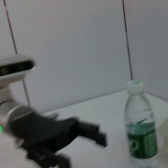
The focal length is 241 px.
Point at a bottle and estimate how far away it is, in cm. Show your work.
Position in the image: (140, 129)
Edge pixels: (125, 125), (155, 123)
Apparent size = √((155 − 125)² + (125 − 123)²) = 30 px
True size ≈ 5.6 cm
Distance from the camera = focal length × true size / apparent size = 241 × 5.6 / 30 = 45.0 cm
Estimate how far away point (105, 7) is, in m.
0.875
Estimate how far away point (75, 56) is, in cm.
86.8
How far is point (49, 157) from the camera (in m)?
0.340
